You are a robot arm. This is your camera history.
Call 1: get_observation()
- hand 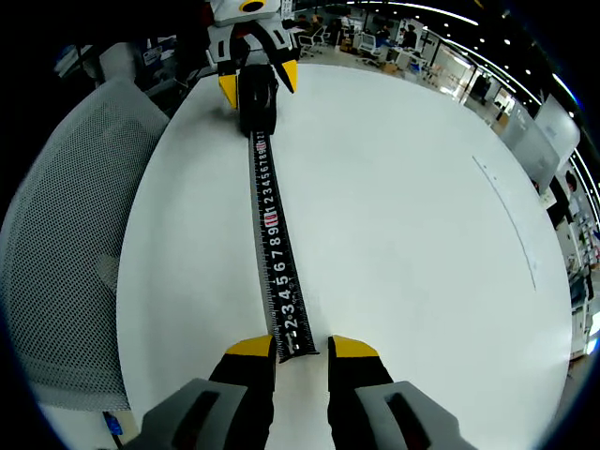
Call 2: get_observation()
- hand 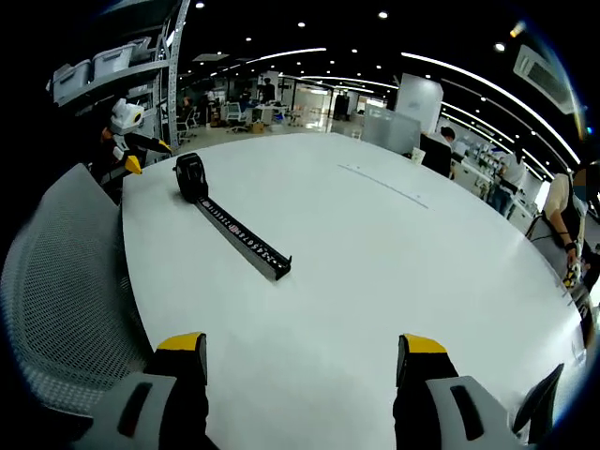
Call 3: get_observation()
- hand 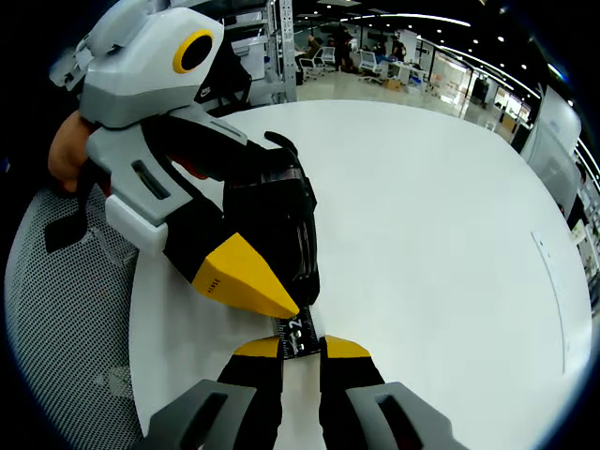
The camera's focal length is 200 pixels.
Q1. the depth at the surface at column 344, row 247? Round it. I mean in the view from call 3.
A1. 7 inches

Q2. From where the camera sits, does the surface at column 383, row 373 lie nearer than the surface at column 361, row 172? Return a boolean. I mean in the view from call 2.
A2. True

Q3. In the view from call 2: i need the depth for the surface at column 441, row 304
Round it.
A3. 8 inches

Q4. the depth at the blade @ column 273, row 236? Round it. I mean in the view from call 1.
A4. 6 inches

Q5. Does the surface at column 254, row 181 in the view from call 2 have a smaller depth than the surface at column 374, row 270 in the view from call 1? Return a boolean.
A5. False

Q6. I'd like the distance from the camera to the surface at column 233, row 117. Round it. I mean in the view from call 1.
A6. 9 inches

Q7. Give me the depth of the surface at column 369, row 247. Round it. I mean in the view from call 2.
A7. 11 inches

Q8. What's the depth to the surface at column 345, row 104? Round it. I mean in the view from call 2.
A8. 186 inches

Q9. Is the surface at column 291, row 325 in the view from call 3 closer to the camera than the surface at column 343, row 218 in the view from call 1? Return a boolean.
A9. True

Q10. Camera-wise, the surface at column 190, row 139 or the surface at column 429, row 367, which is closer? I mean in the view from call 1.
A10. The surface at column 429, row 367

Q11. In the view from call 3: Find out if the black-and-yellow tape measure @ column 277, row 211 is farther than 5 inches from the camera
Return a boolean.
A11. False

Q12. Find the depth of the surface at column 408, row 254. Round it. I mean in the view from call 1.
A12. 6 inches

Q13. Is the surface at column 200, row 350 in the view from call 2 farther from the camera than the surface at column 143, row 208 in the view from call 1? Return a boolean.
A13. False

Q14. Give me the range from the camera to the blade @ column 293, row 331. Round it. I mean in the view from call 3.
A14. 4 inches

